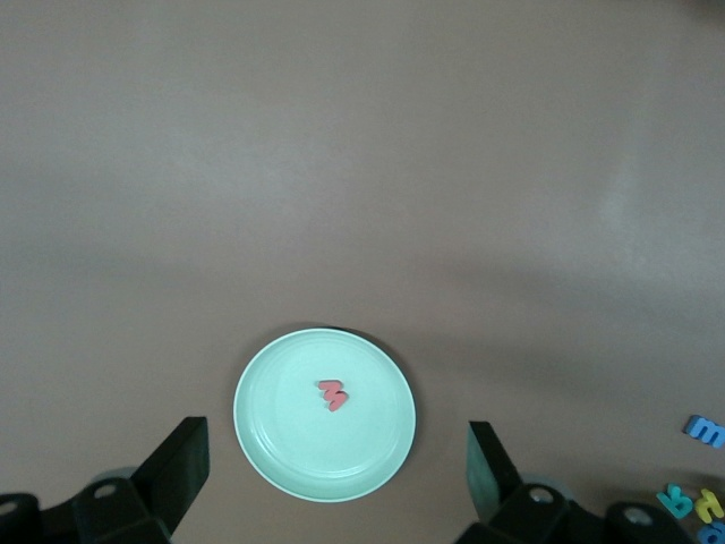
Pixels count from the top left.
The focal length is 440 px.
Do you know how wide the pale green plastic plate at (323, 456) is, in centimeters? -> 19.9 cm
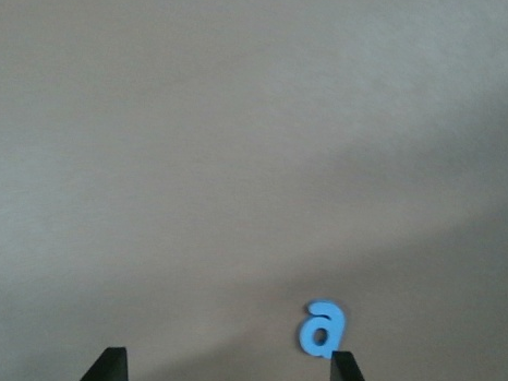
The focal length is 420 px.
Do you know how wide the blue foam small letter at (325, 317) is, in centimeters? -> 2.3 cm
